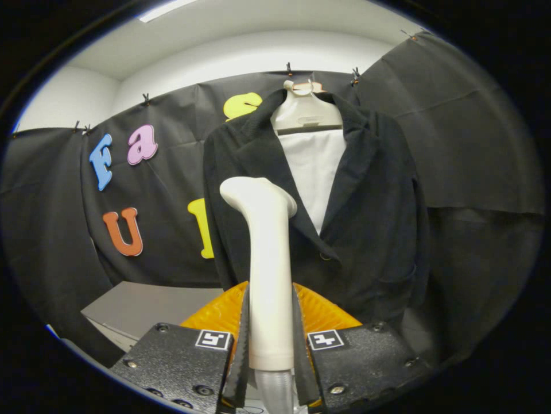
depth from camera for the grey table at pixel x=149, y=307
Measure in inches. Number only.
14.6
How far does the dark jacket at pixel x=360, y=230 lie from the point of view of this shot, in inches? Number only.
11.1
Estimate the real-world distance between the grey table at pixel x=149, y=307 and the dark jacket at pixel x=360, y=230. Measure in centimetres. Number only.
60.3
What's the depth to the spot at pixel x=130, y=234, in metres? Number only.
0.744
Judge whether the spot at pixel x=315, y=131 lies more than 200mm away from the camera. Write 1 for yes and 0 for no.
1
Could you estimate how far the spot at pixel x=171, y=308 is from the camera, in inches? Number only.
15.2
